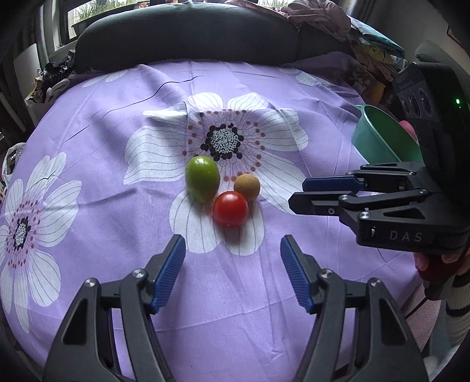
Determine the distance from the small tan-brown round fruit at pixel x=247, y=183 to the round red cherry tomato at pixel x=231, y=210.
3.4 cm.
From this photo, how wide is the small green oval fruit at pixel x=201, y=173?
3.2 cm.
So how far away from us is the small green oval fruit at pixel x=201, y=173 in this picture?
15.7 cm.
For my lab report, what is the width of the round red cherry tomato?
3.0 cm.
